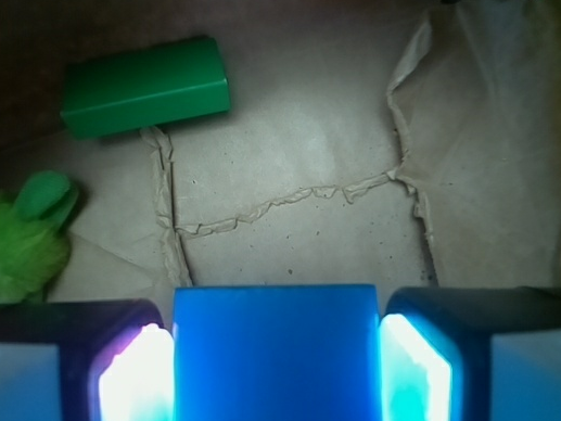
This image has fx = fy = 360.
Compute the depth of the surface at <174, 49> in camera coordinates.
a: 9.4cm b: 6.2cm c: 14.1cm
c: 14.1cm

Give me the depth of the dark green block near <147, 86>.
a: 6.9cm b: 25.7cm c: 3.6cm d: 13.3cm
d: 13.3cm

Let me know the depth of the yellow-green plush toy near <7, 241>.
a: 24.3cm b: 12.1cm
b: 12.1cm

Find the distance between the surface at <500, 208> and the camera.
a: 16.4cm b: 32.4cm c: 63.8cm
a: 16.4cm

